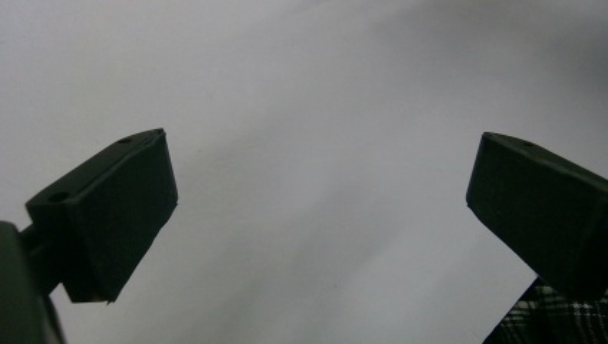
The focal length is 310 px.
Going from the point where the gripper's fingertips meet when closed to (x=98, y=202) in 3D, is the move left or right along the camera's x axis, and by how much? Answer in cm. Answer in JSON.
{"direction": "left", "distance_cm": 4.6}

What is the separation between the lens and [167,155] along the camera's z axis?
0.285 feet

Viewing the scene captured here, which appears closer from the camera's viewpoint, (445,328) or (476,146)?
(445,328)

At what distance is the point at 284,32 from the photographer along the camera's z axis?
261mm

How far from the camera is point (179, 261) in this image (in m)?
0.16

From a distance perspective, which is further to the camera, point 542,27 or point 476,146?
point 542,27

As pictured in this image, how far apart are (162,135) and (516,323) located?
0.609 ft

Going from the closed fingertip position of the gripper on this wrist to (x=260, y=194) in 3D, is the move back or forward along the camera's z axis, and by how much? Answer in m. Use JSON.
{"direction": "forward", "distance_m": 0.075}

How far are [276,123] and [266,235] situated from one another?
0.08m

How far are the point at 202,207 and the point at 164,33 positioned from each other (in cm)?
16.2

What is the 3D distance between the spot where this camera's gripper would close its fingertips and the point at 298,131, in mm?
104

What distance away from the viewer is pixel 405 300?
0.519 ft

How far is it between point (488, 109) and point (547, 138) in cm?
4.4

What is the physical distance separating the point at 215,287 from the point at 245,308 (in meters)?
0.02

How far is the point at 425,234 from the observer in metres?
0.18

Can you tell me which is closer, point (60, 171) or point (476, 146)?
point (60, 171)

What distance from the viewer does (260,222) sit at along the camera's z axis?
0.17 m

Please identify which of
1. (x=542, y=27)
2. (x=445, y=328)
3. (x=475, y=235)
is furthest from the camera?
(x=542, y=27)

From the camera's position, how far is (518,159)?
0.07m

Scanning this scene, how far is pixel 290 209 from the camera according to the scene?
0.18 meters

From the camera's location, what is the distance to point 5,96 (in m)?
0.21

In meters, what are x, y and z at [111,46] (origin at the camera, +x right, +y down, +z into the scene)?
(-0.150, -0.098, 0.240)

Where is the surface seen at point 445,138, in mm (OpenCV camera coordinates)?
(97, -23, 214)

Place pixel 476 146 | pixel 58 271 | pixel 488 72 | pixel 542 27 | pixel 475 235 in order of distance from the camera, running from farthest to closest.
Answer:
pixel 542 27 → pixel 488 72 → pixel 476 146 → pixel 475 235 → pixel 58 271

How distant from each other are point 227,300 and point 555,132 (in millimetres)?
248

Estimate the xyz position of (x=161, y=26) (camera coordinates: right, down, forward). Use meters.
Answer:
(-0.118, -0.121, 0.256)

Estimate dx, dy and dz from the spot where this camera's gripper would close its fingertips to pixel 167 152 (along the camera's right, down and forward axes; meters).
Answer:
(-0.043, -0.001, -0.021)
